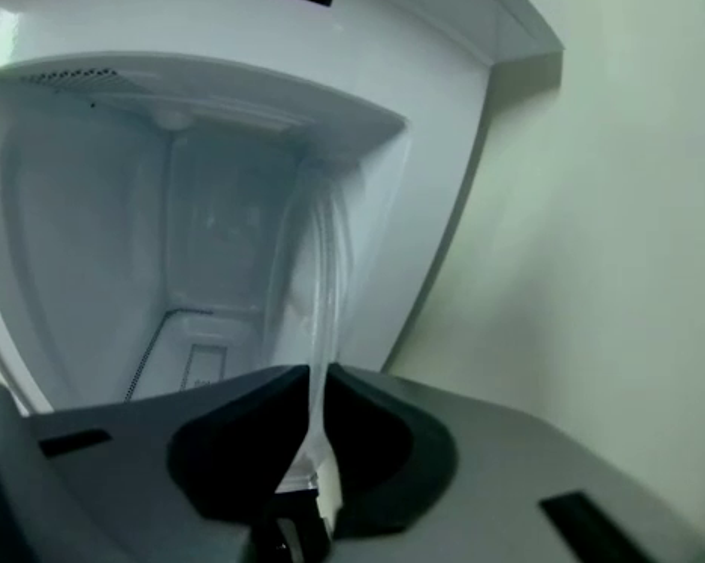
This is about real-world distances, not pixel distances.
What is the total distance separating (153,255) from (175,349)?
141 millimetres

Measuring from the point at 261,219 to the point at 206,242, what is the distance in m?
0.094

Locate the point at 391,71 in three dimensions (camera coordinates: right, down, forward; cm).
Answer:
(1.5, -6.4, 5.4)

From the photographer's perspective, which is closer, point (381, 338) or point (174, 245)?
point (381, 338)

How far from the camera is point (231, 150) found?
24.0 centimetres

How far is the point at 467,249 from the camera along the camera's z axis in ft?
0.348

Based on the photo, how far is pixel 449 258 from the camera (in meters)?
0.114

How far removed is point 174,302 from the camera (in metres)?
0.300

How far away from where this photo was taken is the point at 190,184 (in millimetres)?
238

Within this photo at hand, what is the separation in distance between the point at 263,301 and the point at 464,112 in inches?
14.92

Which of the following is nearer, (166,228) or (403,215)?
(403,215)

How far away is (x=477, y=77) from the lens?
0.062 metres

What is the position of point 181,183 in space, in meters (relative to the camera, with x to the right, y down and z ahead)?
(-0.223, -0.127, 0.230)

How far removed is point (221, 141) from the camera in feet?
0.744

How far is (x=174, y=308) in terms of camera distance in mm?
301

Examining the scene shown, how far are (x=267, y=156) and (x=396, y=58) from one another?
10.55 inches

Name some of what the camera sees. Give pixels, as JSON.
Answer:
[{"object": "clear glass turntable plate", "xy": [331, 269]}]

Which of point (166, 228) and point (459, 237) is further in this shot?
point (166, 228)
